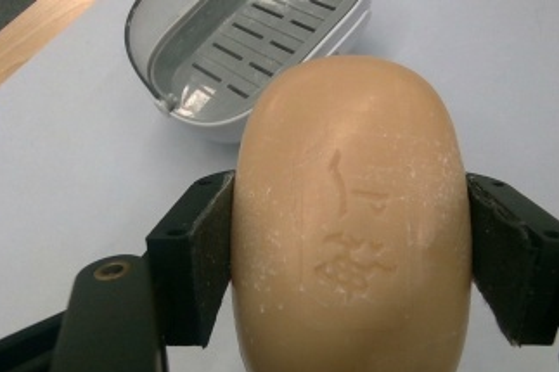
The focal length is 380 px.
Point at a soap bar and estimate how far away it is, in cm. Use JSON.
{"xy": [352, 232], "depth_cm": 7.8}
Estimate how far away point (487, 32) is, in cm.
23.2
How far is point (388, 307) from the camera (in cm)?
7.6
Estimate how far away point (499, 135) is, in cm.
21.4
